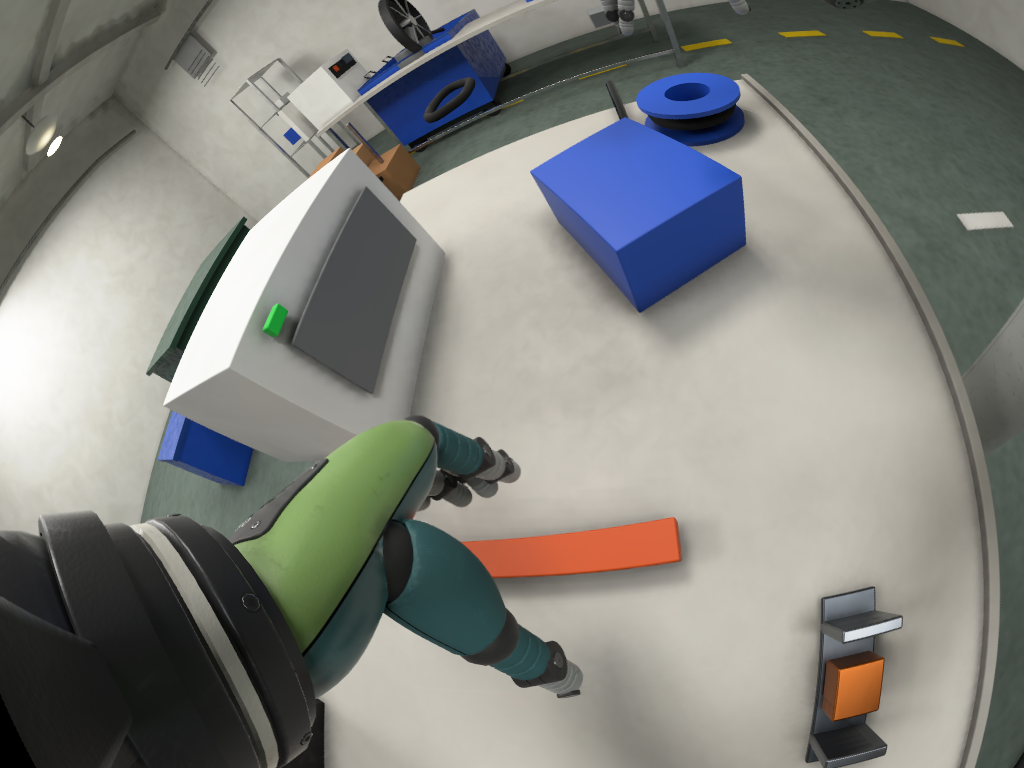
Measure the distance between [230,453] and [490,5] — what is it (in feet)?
17.89

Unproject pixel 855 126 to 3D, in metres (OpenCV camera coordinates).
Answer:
(1.894, -1.420, 1.211)

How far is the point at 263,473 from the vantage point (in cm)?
219.8

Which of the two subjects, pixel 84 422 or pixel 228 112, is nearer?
pixel 84 422

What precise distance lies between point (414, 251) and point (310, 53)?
19.476 ft

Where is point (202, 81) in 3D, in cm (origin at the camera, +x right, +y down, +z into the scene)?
(-479.2, -468.4, 335.5)

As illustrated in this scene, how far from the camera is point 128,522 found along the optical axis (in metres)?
3.52

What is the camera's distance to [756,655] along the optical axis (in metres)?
0.21

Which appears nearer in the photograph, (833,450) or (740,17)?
(833,450)

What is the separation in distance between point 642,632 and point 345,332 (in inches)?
16.55

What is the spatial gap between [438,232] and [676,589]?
67.6 cm

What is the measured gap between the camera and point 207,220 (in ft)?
17.39

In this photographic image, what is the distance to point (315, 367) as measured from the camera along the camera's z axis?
1.240 feet

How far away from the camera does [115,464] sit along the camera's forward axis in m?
3.53

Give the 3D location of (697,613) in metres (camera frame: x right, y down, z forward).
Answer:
(0.151, 0.187, 0.255)

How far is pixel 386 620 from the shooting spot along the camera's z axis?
1.254 ft

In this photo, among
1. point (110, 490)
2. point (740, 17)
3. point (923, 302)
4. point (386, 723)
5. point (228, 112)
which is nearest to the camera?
point (923, 302)

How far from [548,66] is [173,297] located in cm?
656.1

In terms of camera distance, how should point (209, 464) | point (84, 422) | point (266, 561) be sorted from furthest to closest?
point (84, 422) > point (209, 464) > point (266, 561)

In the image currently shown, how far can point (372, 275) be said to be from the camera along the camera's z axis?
458 mm

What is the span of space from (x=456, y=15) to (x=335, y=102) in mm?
2309

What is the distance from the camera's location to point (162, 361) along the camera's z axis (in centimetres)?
175.4

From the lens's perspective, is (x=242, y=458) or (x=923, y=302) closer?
(x=923, y=302)
